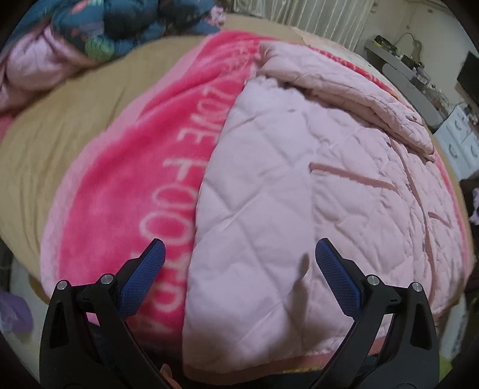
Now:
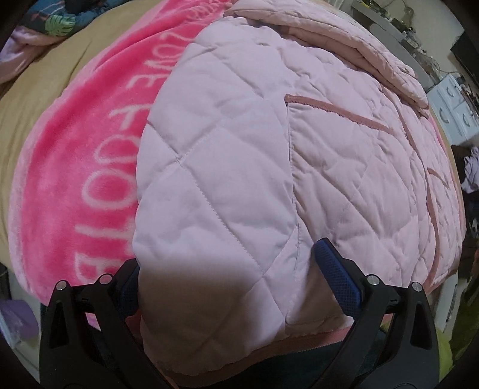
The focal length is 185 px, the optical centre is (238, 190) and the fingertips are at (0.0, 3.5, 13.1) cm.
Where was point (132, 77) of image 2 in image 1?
[181, 130]
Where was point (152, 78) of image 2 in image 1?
[199, 134]
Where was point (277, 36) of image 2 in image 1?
[302, 99]
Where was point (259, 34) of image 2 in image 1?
[288, 99]
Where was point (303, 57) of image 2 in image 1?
[324, 123]
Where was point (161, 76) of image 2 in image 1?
[207, 134]
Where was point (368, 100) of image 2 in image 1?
[376, 159]
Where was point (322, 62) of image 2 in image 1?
[339, 124]
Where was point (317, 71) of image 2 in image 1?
[335, 136]
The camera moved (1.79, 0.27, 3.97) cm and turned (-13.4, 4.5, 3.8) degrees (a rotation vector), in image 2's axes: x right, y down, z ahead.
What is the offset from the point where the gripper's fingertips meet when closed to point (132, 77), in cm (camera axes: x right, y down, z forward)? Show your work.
In image 1: (181, 130)
Lens distortion: too large to triangulate
Depth by eye ~ 13.7 cm
Right of the camera ~ -10.7 cm
Down from the camera ~ -11.4 cm
From the fingertips = (right, down, depth) - fingertips = (-10.7, -11.4, 13.7) - (0.0, 3.5, 13.1) = (-10.7, -14.9, 0.6) cm
If I closed now, would that point be between the fingertips? no
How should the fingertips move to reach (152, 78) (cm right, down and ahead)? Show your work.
In image 1: (199, 134)
Lens distortion: too large to triangulate
Depth by eye ~ 14.1 cm
Right of the camera ~ -8.5 cm
Down from the camera ~ -10.9 cm
From the fingertips = (right, down, depth) - fingertips = (-8.5, -10.9, 14.1) - (0.0, 3.5, 13.1) = (-8.5, -14.4, 1.0) cm
If I closed now, would that point be between the fingertips? no
